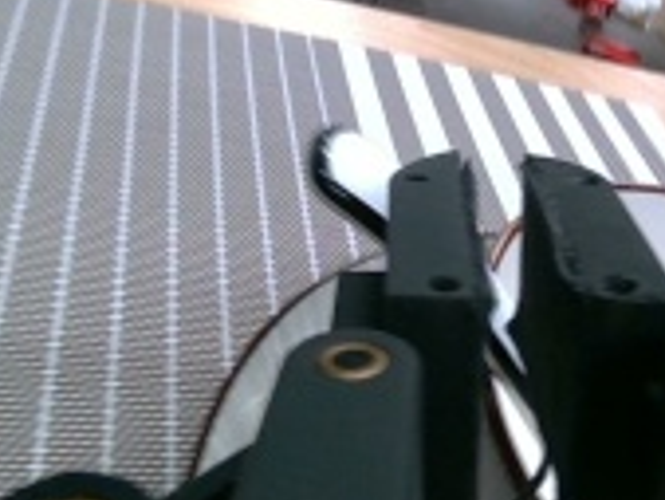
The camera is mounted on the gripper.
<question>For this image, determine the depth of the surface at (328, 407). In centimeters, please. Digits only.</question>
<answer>6.4</answer>
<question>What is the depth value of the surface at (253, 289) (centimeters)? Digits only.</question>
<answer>22.5</answer>
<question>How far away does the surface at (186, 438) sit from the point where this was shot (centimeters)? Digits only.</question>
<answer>18.9</answer>
